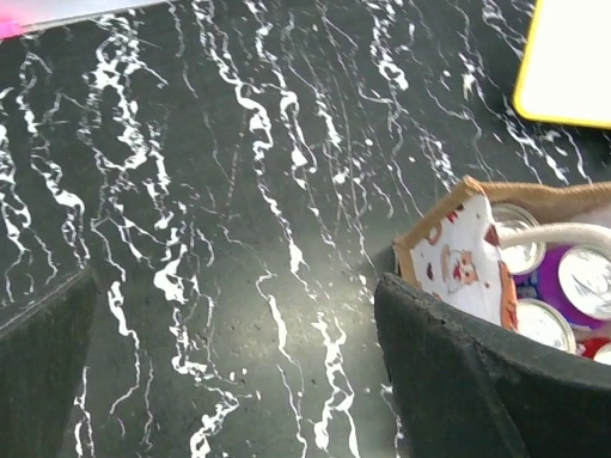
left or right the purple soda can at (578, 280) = Right.
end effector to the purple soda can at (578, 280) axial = 10.4 centimeters.
